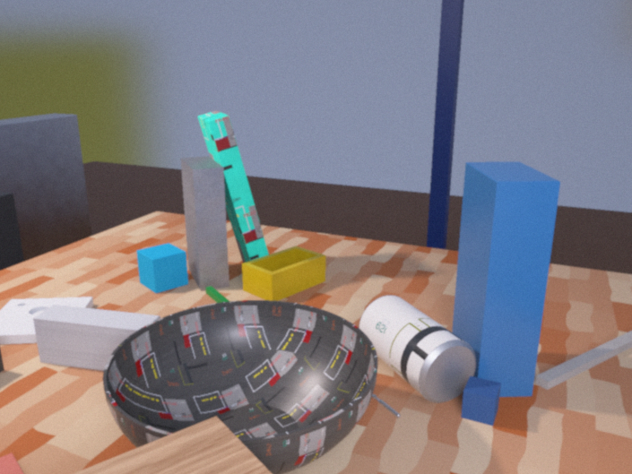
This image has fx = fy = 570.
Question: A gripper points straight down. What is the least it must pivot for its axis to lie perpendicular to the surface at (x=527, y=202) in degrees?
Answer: About 90 degrees.

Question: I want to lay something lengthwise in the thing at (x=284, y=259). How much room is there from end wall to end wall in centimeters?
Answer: About 9.0 cm.

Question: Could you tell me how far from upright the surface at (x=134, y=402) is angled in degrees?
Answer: About 38 degrees.

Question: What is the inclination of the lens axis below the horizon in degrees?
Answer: About 18 degrees.

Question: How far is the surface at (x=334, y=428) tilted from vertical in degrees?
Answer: About 9 degrees.

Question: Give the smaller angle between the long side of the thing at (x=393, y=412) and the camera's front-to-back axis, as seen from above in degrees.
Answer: About 32 degrees.

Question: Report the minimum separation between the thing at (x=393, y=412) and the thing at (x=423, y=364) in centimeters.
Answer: About 2.8 cm.

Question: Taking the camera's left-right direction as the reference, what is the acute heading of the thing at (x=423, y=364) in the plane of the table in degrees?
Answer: About 65 degrees.

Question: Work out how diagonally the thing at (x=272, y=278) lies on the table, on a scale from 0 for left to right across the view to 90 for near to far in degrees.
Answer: About 47 degrees.

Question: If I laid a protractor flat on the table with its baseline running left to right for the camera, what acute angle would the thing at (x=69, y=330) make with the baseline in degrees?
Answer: About 13 degrees.

